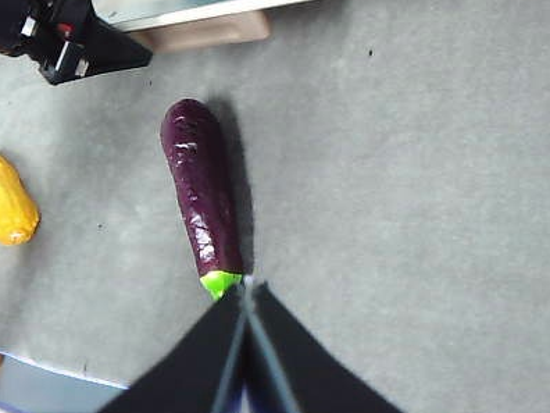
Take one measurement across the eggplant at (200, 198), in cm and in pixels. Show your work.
Real size ≈ 3.9 cm
Endpoints: (180, 204), (231, 190)
Apparent size = √((231 − 180)² + (204 − 190)²) = 53 px
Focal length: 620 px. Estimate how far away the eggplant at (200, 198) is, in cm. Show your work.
Distance = focal length × real size / apparent size = 620 × 3.9 / 53 = 45.6 cm
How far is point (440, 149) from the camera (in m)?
0.390
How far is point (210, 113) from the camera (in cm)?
48.9
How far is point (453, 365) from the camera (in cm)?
35.0
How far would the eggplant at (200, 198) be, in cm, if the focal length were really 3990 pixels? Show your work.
Distance = focal length × real size / apparent size = 3990 × 3.9 / 53 = 293.6 cm
